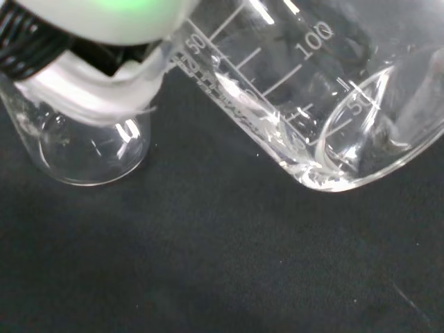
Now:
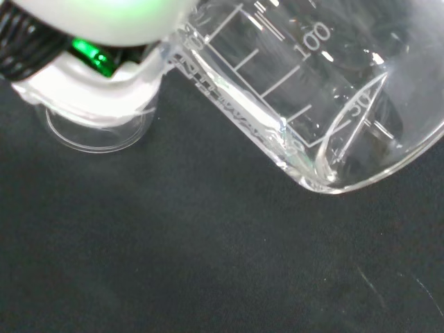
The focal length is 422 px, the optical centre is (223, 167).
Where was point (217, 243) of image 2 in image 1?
[226, 269]
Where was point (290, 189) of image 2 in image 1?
[304, 203]
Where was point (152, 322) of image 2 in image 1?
out of view
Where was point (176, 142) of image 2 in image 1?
[175, 166]
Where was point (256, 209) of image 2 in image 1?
[268, 229]
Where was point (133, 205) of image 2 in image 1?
[131, 235]
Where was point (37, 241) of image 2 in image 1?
[29, 284]
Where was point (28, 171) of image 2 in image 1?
[20, 211]
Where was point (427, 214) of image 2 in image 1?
out of view
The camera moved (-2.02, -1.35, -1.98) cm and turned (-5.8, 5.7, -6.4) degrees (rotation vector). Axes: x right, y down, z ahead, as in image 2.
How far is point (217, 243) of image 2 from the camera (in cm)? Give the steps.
Match in image 1: (226, 269)
Lens distortion: small
Without the rotation = (226, 269) rotated by (5.8, -5.7, 6.4) degrees = (175, 223)
Parallax in x = 175 - 217 = -42 px
Pixels from centre = 175 - 223 = -48 px
Depth = (focal length * move right - pixels from centre * move ahead) / parallax = (422 * (-2.02) - (-48) * (-1.98)) / (-42) = (-852.44 - 95.04) / (-42) = -947.48 / (-42) = 22.6 cm
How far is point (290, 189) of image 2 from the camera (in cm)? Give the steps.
Match in image 1: (304, 203)
Lens distortion: small
Without the rotation = (304, 203) rotated by (5.8, -5.7, 6.4) degrees = (259, 166)
Parallax in x = 259 - 290 = -31 px
Pixels from centre = 259 - 223 = 36 px
Depth = (focal length * move right - pixels from centre * move ahead) / parallax = (422 * (-2.02) - 36 * (-1.98)) / (-31) = (-852.44 - (-71.28)) / (-31) = -781.16 / (-31) = 25.2 cm
